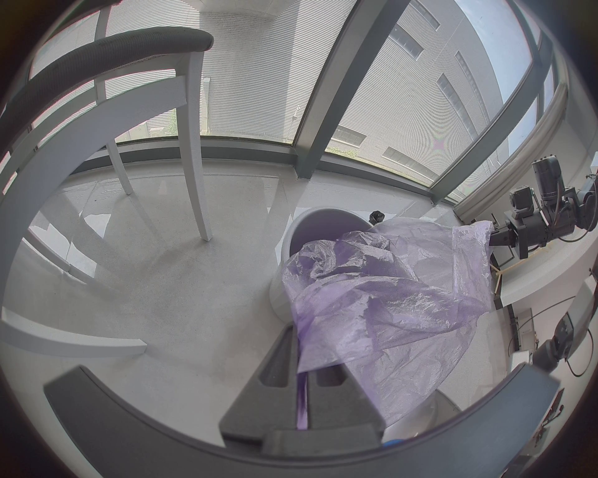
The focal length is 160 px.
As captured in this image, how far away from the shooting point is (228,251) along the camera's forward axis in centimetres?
42.3

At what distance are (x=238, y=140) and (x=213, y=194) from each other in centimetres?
29.5

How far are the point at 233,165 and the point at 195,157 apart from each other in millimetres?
436

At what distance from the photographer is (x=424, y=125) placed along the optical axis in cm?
66.9

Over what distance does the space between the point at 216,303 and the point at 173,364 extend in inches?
7.06

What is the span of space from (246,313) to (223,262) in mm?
145

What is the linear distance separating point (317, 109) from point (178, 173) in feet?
1.866

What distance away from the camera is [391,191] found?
983 millimetres

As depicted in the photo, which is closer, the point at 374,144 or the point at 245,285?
the point at 245,285

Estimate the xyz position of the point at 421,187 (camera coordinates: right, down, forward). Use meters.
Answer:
(1.083, -0.461, 1.164)

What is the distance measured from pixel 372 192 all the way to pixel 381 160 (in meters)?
0.253

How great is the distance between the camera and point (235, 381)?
27.2 centimetres

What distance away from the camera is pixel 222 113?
1.611 feet

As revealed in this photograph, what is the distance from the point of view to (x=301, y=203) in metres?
0.613

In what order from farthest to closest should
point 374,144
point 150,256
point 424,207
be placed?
point 424,207 → point 374,144 → point 150,256

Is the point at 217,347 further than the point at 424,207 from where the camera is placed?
No

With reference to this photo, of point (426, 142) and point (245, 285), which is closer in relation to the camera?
point (245, 285)

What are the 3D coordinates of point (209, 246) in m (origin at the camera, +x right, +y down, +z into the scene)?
(-0.245, 0.017, 0.411)

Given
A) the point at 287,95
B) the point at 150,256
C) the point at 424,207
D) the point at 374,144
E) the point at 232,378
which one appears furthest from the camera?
the point at 424,207

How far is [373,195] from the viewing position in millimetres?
849

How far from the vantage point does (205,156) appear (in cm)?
55.1

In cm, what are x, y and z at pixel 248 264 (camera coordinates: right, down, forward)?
(-13.4, 6.7, 42.6)

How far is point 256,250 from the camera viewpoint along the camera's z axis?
1.486 ft
